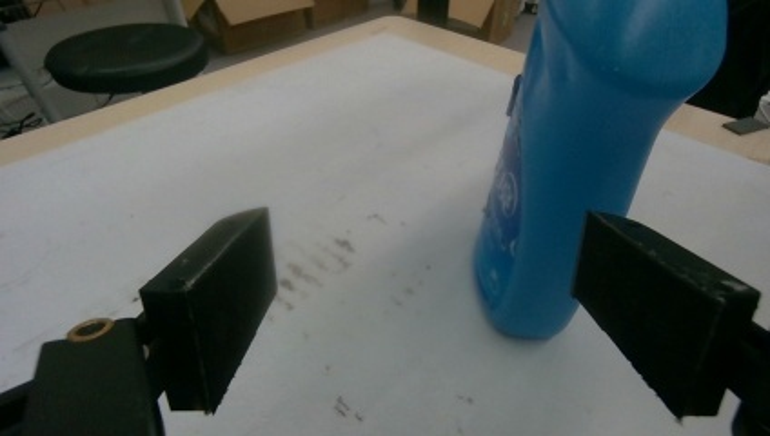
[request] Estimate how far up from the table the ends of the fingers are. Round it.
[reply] The drop is 11 cm.
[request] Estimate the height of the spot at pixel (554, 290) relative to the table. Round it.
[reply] It's 5 cm up.
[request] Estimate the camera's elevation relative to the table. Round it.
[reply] It's 19 cm up.
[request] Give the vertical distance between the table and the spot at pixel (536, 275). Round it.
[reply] Its height is 5 cm.
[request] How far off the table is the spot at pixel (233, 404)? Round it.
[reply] Its height is 0 cm.
